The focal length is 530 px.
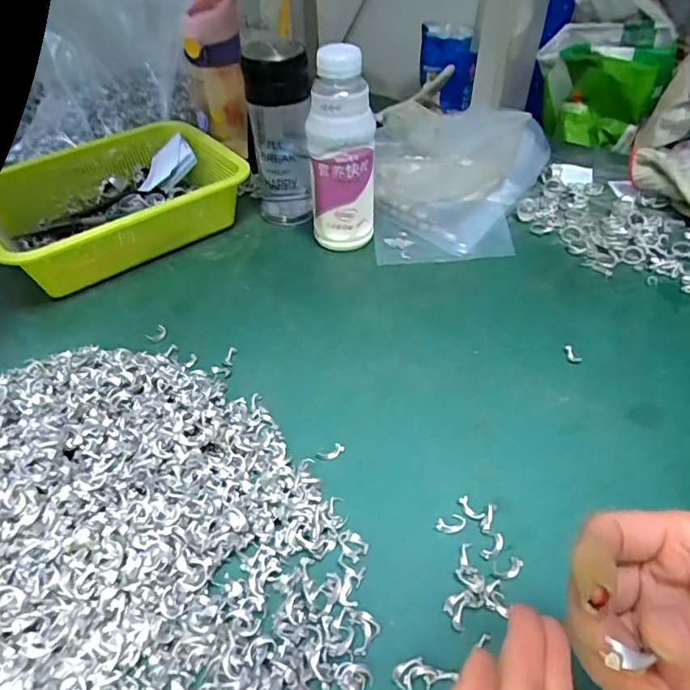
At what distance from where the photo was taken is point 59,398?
386 mm

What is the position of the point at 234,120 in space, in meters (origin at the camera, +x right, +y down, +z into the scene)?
(-0.153, -0.310, 0.725)

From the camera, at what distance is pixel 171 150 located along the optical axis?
2.084 feet

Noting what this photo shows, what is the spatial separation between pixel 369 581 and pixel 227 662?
0.308ft

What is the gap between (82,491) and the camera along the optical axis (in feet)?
1.114

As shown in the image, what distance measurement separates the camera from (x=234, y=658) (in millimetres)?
293

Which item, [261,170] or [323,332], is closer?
[323,332]

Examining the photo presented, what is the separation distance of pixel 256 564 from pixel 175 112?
656 mm

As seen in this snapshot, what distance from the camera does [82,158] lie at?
713 millimetres

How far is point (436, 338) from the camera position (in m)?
0.490

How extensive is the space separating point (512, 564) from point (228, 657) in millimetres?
179

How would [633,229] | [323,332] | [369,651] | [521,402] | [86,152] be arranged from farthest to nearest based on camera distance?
1. [86,152]
2. [633,229]
3. [323,332]
4. [521,402]
5. [369,651]

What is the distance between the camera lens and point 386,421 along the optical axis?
42.3 centimetres

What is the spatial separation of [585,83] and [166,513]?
1.725 metres

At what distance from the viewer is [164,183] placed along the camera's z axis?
0.612 meters

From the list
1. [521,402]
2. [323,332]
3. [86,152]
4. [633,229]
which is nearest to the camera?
[521,402]

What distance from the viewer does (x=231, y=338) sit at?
19.13 inches

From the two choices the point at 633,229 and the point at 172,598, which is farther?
the point at 633,229

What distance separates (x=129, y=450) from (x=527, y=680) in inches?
11.74

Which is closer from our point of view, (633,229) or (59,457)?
(59,457)

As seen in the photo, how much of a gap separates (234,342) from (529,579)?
306mm

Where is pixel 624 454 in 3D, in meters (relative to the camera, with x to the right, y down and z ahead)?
(0.208, 0.082, 0.391)

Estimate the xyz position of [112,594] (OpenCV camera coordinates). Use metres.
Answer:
(-0.129, 0.139, 0.293)
